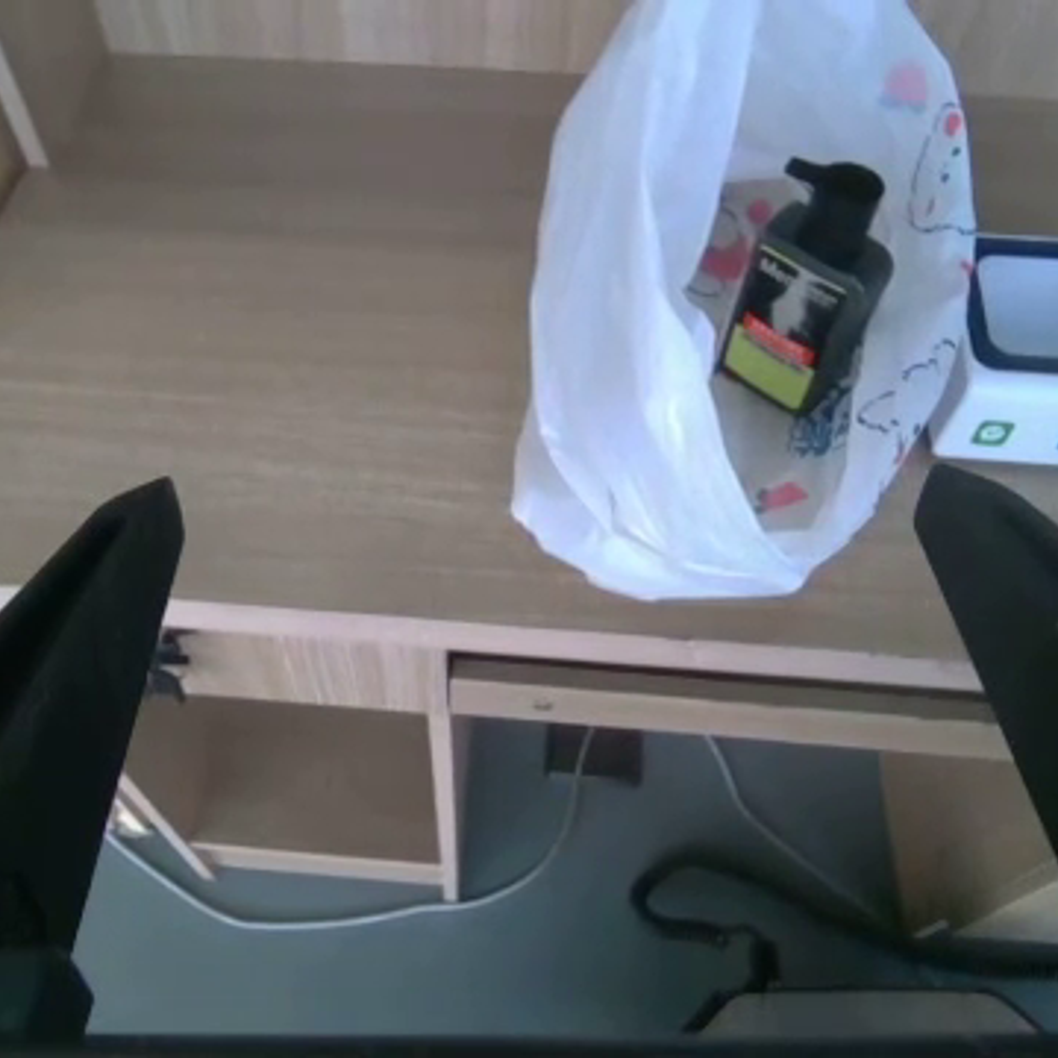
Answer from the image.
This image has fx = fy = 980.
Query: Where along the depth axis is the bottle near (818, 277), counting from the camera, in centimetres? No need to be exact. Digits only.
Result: 46
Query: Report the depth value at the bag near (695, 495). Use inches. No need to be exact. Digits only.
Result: 14
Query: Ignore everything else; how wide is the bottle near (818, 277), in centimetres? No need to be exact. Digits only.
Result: 6
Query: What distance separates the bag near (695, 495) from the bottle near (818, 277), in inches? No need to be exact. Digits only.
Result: 7
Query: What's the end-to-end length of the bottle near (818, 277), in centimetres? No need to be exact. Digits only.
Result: 12
